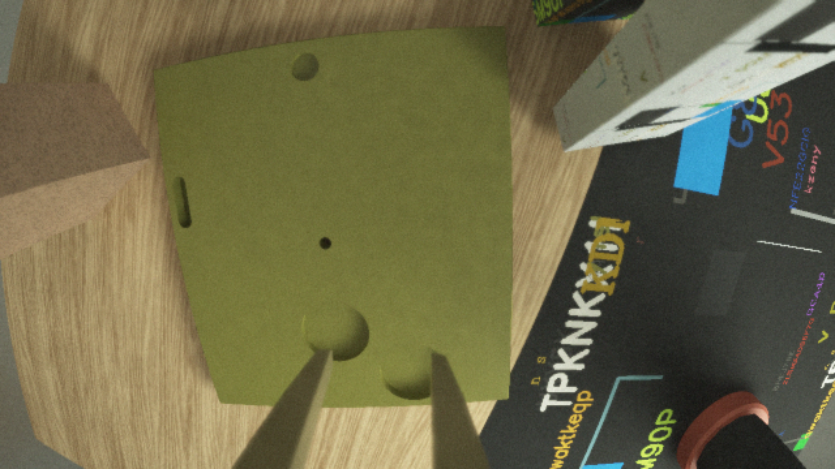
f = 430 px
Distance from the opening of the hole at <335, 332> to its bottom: 6 millimeters
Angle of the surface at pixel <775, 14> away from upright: 16°
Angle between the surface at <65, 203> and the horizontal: 90°
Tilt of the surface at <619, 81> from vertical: 0°
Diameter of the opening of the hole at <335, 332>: 39 millimeters
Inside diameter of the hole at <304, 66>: 15 millimeters
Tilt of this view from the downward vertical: 16°
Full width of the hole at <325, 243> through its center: 7 millimeters
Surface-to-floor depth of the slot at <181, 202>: 9 millimeters
